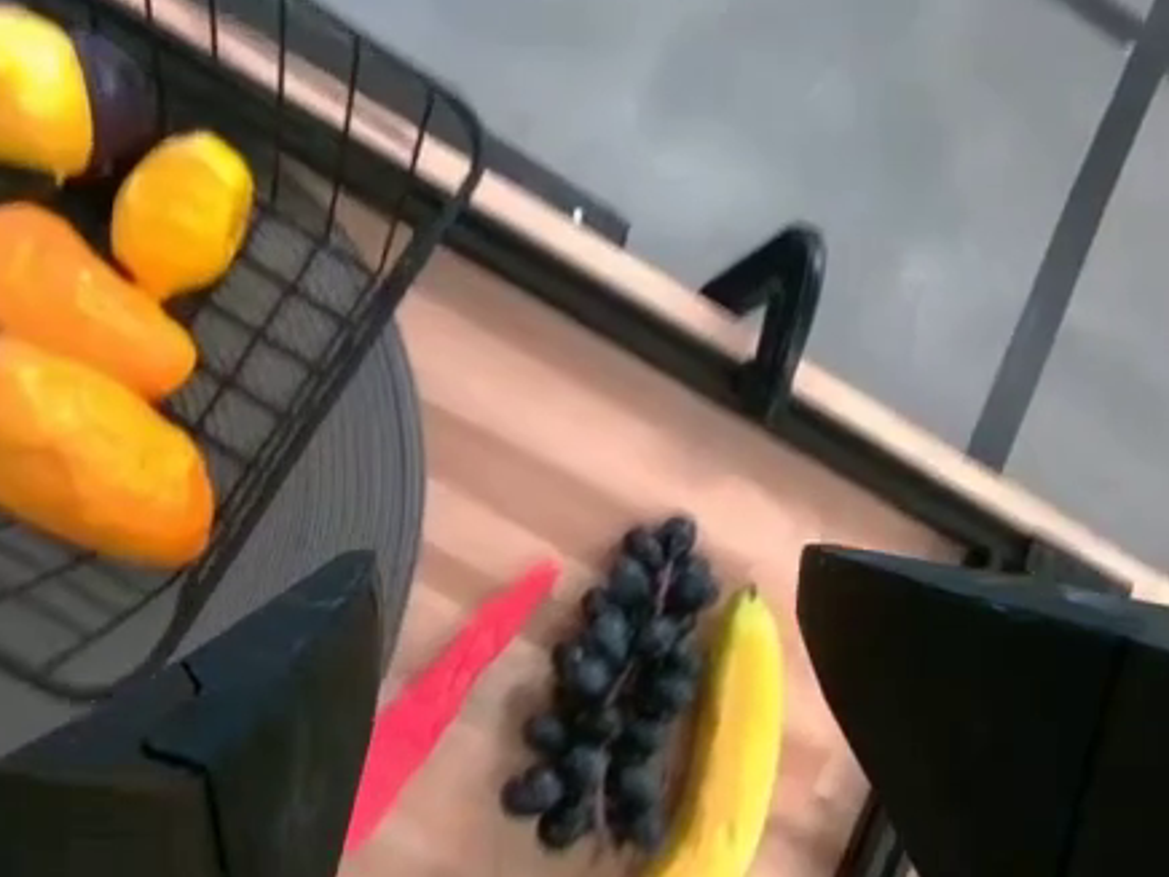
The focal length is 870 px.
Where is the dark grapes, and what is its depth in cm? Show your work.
Position in the image: (620, 658)
Edges: (574, 845), (647, 524)
Size in the image = √((647 − 574)² + (845 − 524)²) = 329 px
Actual size ≈ 14.2 cm
Distance = focal length × actual size / size in the image = 870 × 14.2 / 329 = 37.6 cm
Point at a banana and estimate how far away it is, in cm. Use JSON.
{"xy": [714, 757], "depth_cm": 37.4}
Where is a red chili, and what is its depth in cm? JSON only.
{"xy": [449, 701], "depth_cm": 36.9}
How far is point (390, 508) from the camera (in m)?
0.39
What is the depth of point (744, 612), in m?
0.38
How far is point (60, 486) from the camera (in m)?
0.30
